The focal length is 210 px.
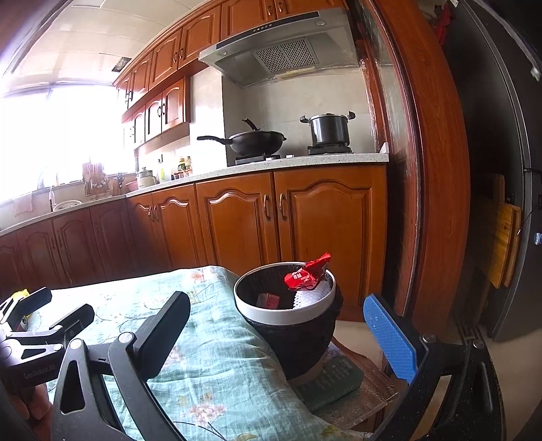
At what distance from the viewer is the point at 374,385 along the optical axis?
1.242ft

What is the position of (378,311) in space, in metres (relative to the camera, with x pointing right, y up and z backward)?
(0.052, -0.039, -0.090)

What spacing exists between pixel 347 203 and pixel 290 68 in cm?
106.5

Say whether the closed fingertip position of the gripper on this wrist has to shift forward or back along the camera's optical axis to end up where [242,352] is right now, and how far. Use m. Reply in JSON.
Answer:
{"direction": "forward", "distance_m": 0.120}

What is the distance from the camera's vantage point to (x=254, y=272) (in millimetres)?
468

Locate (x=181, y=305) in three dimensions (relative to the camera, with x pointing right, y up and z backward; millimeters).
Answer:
(-51, -39, -100)

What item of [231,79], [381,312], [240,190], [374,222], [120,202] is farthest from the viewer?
[120,202]

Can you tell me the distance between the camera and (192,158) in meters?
1.365

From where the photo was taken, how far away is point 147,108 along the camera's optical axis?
1388mm

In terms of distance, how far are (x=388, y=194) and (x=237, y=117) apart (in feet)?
3.686

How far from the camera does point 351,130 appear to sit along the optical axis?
114.9cm

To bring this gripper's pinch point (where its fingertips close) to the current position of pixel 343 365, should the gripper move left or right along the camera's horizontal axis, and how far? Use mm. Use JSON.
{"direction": "right", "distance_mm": 166}

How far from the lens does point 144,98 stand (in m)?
1.291

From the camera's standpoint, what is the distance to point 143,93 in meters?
1.239

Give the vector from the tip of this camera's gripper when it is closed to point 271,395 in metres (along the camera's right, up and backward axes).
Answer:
(-0.006, -0.145, -0.053)

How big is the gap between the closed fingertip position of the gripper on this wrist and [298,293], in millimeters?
270

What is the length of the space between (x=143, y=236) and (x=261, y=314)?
143.2cm

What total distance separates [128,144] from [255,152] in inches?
62.84

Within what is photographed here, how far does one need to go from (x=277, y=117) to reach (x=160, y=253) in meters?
1.264

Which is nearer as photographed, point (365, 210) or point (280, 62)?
point (365, 210)

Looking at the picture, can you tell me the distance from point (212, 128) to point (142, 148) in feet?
3.278

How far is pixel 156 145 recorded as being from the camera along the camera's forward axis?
5.499ft

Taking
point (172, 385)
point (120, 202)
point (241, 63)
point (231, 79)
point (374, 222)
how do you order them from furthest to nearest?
point (120, 202) > point (231, 79) > point (241, 63) > point (374, 222) > point (172, 385)

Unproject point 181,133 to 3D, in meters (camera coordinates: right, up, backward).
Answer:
(-0.811, 0.858, -1.529)

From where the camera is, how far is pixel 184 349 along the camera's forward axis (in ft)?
0.831

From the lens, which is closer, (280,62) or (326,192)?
(326,192)

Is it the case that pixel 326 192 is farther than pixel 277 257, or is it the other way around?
pixel 277 257
